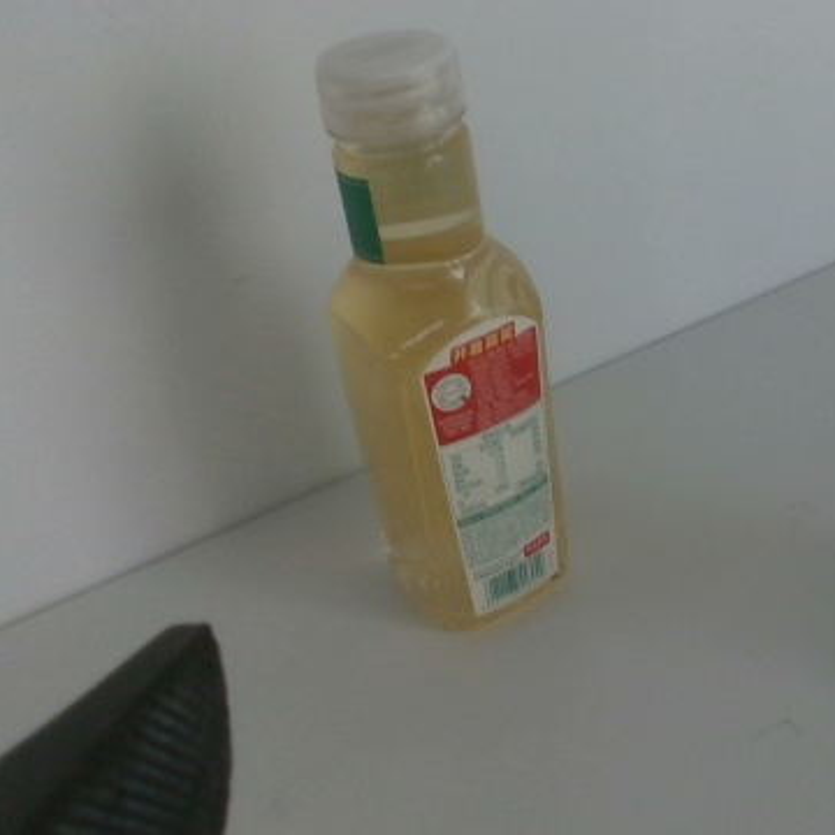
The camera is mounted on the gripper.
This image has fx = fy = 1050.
1. Current distance from fingertips to the tall yellow-juice bottle seen at (448,369), in inches? Number only.
8.1
